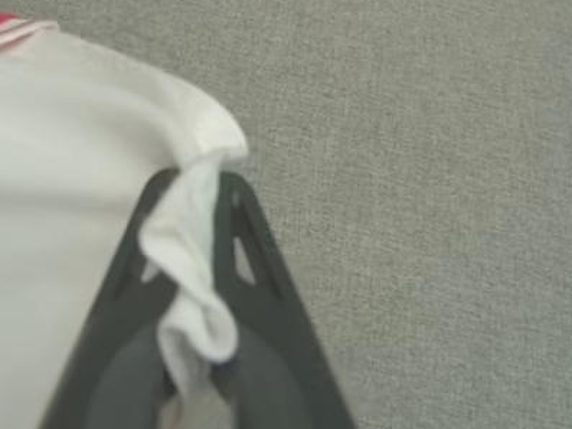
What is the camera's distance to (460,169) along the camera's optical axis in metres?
0.29

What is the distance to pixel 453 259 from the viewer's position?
27.3 cm

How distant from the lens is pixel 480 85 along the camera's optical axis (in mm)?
314

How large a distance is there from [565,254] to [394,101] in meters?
0.09

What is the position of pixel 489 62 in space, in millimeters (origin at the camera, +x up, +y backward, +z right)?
(68, -323, 88)

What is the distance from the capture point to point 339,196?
26.6 cm

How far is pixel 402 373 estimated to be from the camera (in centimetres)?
24.8

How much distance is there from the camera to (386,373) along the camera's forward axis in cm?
24.6

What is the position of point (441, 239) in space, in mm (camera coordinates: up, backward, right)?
(-8, -274, 56)

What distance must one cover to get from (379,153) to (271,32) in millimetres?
66

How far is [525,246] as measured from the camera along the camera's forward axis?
28.8 centimetres

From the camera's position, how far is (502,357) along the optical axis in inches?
10.45

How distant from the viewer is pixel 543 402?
0.27m

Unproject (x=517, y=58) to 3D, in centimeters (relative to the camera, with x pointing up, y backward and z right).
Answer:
(7.1, -33.3, 10.3)
